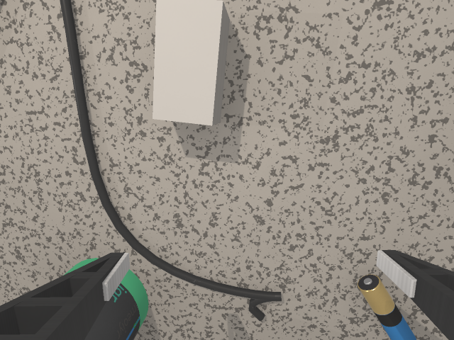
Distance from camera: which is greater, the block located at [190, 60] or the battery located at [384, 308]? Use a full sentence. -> When the block located at [190, 60] and the battery located at [384, 308] are compared by camera distance, the farther is the battery.
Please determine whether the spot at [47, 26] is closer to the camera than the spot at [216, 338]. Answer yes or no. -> yes
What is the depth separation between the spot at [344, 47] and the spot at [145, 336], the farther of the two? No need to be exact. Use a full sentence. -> Behind the spot at [344, 47], at a greater camera distance, sits the spot at [145, 336], by 6 cm.
